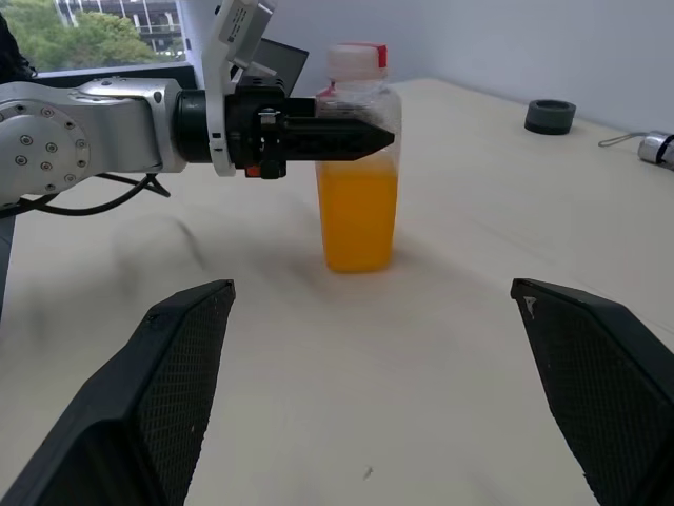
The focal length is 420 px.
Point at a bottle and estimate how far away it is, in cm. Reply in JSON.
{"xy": [356, 190], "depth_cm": 28.1}
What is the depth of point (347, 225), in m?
0.30
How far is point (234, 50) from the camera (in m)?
0.24
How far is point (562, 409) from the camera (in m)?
0.08
